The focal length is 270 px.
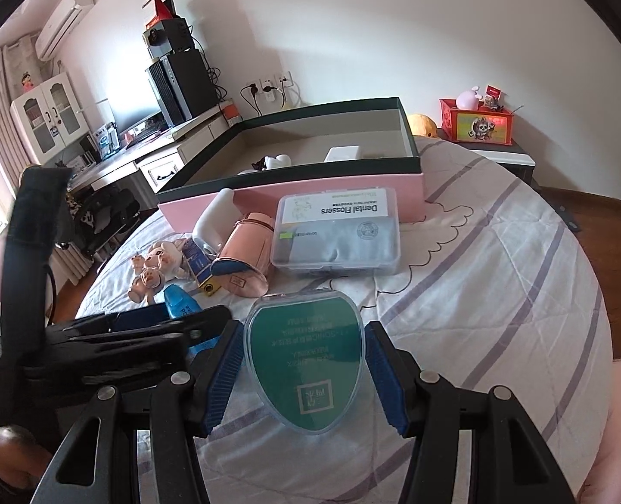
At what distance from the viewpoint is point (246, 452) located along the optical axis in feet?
0.360

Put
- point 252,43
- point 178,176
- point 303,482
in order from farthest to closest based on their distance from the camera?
1. point 252,43
2. point 178,176
3. point 303,482

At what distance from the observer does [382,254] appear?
16.9cm

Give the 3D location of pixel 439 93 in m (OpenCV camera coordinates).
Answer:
(0.635, -0.781, 1.018)

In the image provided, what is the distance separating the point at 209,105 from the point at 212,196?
4.035 ft

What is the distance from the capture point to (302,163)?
344 millimetres

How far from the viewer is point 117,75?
1188 mm

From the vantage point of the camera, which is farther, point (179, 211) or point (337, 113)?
point (337, 113)

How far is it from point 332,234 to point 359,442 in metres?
0.129

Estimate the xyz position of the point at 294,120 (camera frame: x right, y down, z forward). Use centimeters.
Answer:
(-2.4, -21.6, 39.7)

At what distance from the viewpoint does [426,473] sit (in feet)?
0.122

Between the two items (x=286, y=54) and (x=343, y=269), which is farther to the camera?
(x=286, y=54)

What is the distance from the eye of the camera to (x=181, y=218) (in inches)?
10.99

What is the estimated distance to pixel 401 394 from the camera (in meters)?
0.067

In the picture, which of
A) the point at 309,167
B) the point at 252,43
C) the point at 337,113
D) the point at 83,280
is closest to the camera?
the point at 309,167

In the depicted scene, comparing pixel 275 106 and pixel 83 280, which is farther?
pixel 83 280

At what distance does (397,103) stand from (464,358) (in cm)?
35.7

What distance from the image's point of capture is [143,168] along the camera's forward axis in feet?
3.444

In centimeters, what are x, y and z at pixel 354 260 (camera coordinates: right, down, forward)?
(2.9, 0.6, 17.6)

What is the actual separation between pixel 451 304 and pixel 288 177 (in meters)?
0.158

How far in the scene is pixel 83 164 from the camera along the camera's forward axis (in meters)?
1.586

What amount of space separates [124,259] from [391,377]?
0.341 metres

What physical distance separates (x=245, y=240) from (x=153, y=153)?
1.139 metres
